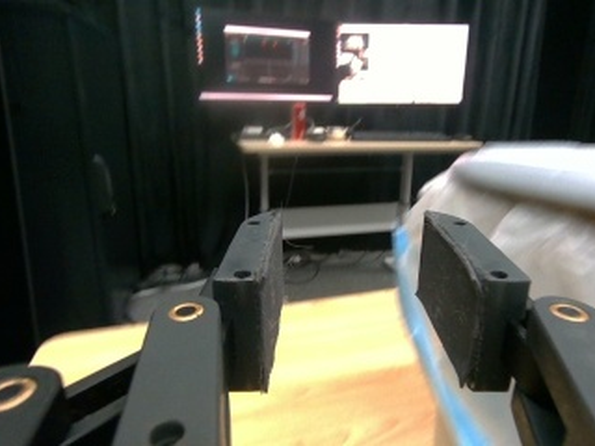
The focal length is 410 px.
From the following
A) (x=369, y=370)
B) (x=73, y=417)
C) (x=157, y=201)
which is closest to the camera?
(x=73, y=417)

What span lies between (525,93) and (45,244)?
2.504 m

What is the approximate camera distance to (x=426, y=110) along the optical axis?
84.10 inches

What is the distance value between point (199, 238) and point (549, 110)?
1632mm

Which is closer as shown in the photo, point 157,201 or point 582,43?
point 582,43

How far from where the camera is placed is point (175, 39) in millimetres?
1847

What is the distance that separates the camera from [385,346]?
0.471 m

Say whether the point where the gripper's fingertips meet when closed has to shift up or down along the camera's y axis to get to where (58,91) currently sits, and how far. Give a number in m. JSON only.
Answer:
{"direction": "up", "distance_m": 0.393}

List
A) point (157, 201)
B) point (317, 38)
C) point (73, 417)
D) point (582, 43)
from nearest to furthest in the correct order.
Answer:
point (73, 417), point (582, 43), point (317, 38), point (157, 201)

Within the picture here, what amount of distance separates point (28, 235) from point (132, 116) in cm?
88.5

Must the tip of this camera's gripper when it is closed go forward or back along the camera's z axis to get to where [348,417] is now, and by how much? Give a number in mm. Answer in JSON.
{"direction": "forward", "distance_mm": 256}

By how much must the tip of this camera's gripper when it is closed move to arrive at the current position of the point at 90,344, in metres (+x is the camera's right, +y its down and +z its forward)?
(-0.254, 0.134, 0.363)

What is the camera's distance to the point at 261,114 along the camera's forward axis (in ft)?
6.321

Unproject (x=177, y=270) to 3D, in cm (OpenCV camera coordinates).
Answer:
(-62.2, 24.8, 213.1)

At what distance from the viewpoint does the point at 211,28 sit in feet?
5.418

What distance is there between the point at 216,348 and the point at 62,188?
1.411 meters

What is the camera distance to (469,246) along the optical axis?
0.282 feet

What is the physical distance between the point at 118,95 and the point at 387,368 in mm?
1699

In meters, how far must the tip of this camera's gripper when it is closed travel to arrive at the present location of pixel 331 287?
1.893

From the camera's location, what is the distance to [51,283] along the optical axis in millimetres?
1295

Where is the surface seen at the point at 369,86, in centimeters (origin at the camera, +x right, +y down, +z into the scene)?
(33.3, -63.1, 185.4)

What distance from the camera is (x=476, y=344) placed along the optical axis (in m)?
0.075

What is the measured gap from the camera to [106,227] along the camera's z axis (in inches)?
56.97

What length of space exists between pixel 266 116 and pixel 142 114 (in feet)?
1.888

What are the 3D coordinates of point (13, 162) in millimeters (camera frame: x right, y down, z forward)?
(-748, -159, 1093)

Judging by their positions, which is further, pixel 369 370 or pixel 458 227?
pixel 369 370

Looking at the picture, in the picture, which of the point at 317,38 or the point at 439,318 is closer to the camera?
the point at 439,318
